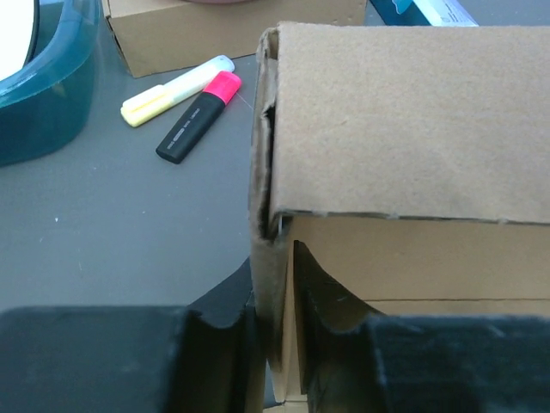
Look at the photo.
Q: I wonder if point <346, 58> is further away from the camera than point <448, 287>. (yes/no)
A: no
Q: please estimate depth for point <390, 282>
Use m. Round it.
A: roughly 0.18 m
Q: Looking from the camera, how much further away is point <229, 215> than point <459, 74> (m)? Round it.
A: roughly 0.18 m
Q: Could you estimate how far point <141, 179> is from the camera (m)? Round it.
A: roughly 0.28 m
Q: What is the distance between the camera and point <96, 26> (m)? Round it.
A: roughly 0.28 m
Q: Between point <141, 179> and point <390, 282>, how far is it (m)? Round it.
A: roughly 0.21 m
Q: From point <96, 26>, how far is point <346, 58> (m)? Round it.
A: roughly 0.28 m
